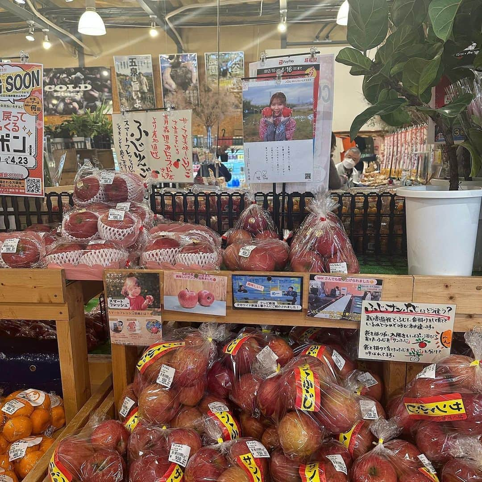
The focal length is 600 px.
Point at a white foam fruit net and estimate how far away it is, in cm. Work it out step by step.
Location: (101, 257)
Opposite edges: (79, 260), (124, 254)
Size in the image = sqrt((124 - 79)^2 + (260 - 254)^2) = 45 px
Physical size: about 12.1 cm
Distance from the camera = focal length * physical size / size in the image = 600 * 12.1 / 45 = 161.3 cm
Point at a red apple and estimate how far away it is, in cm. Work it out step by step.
Location: (110, 436)
Opposite edges: (92, 432), (127, 440)
Size in the image = sqrt((127 - 92)^2 + (440 - 432)^2) = 36 px
Physical size: about 8.8 cm
Distance from the camera = focal length * physical size / size in the image = 600 * 8.8 / 36 = 146.7 cm
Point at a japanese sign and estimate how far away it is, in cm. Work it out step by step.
Location: (320, 108)
Opposite edges: (299, 55), (317, 185)
Size in the image = sqrt((317 - 299)^2 + (185 - 55)^2) = 131 px
Physical size: about 40.4 cm
Distance from the camera = focal length * physical size / size in the image = 600 * 40.4 / 131 = 185.0 cm
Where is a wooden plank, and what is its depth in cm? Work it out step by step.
Location: (73, 353)
Opposite edges: (72, 283), (72, 417)
Size in the image = 417 - 283 = 134 px
Physical size: about 37.5 cm
Distance from the camera = focal length * physical size / size in the image = 600 * 37.5 / 134 = 167.9 cm
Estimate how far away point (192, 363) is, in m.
1.467
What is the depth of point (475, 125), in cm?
144.3
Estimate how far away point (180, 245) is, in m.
1.591
